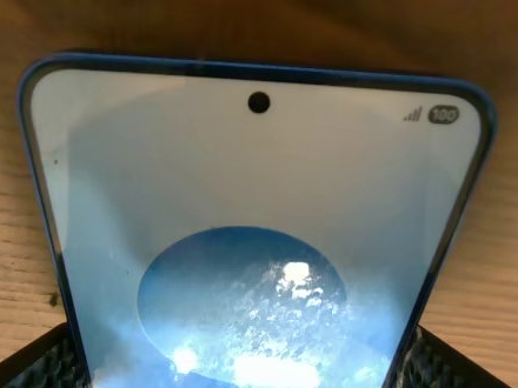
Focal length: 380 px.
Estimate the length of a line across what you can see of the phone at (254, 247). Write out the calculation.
Physical size ≈ 7.7 cm
Opposite edges: (47, 234), (442, 260)
Size in pixels = √((442 - 47)² + (260 - 234)²) = 396 px
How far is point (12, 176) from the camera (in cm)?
7.9
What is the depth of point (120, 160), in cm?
6.5
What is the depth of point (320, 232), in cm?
7.0
